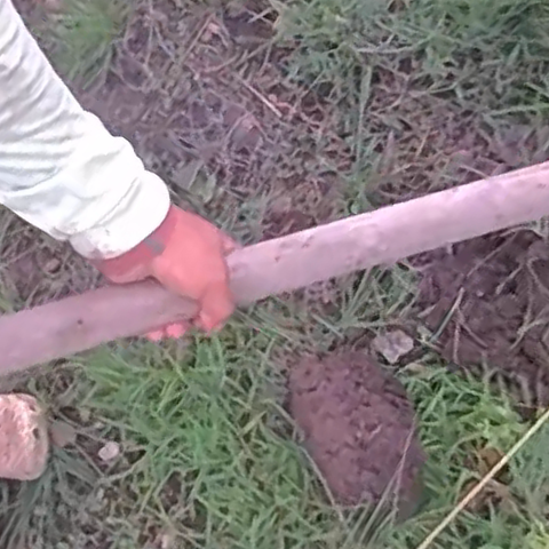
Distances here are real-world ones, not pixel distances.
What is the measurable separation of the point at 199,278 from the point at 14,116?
19.2 cm

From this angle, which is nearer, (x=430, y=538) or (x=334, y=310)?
(x=430, y=538)

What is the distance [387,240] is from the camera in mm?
618

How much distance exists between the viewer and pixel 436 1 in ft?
3.036

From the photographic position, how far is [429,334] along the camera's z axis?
822 mm

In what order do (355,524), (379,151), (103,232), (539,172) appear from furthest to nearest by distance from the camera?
(379,151), (355,524), (539,172), (103,232)

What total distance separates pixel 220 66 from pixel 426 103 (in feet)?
1.025

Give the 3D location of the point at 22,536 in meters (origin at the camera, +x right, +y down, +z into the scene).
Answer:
(-0.321, 0.331, 0.958)

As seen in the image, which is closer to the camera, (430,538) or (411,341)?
(430,538)

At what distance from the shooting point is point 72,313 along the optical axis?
55.3 centimetres

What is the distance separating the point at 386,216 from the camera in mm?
623

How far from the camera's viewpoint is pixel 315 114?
39.46 inches

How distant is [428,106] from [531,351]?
0.327 meters

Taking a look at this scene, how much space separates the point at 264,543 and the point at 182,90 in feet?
2.064

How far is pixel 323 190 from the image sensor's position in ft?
3.199

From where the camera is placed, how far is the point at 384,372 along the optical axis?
0.833 m

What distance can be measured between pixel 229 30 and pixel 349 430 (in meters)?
0.613

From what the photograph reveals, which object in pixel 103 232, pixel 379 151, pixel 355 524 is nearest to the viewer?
pixel 103 232

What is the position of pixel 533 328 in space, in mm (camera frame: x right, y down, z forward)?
(249, 50, 761)

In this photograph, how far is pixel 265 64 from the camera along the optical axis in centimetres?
104.0

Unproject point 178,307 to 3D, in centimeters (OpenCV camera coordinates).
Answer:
(-7.5, 2.5, 58.5)

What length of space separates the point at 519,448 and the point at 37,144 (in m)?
0.555
